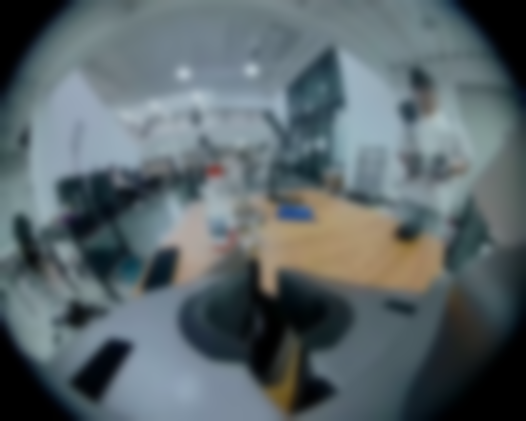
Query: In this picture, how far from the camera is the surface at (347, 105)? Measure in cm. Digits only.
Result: 206
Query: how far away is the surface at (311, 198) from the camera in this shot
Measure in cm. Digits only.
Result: 78
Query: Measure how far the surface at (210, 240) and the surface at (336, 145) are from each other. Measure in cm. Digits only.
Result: 411
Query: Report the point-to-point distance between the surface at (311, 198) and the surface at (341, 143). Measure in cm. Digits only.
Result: 336
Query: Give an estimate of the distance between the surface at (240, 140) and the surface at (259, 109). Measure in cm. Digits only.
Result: 167
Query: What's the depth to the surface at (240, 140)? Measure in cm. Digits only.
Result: 513
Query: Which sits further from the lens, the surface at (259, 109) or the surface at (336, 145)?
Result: surface at (259, 109)
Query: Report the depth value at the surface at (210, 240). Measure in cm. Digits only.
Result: 38
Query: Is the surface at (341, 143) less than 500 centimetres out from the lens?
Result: yep
